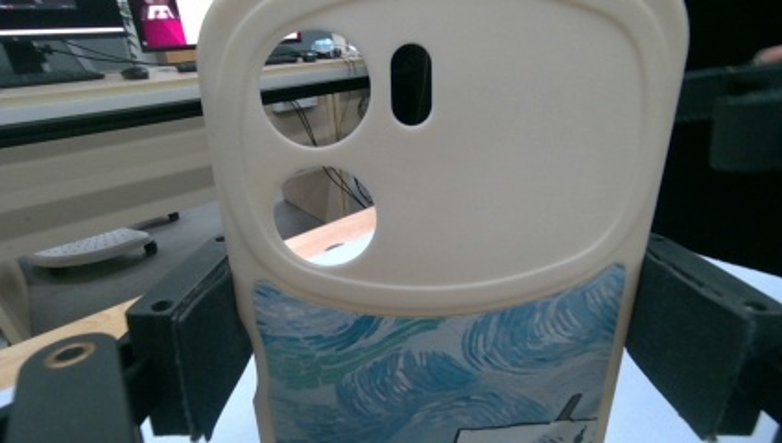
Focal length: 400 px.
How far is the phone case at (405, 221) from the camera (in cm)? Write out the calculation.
Real size ≈ 7.4 cm
Endpoints: (225, 221), (650, 221)
Apparent size = 650 − 225 = 425 px
Depth = focal length × real size / apparent size = 400 × 7.4 / 425 = 7.0 cm
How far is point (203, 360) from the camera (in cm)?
6.9
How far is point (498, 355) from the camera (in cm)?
7.4
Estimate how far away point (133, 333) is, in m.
0.064
